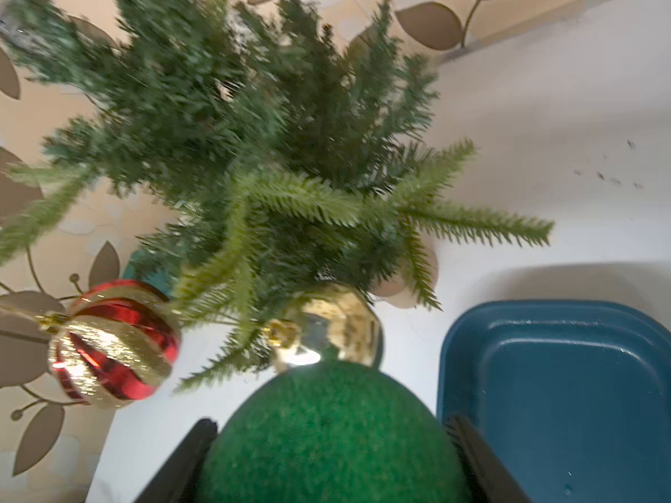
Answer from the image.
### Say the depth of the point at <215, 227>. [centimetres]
Its depth is about 25.8 centimetres.

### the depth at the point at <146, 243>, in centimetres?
Estimated at 28.3 centimetres.

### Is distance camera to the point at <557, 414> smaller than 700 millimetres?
Yep

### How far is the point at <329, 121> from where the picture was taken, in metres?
Around 0.268 metres.

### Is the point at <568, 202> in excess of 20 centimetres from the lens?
Yep

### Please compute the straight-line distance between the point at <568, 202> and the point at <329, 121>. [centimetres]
It's about 26.0 centimetres.

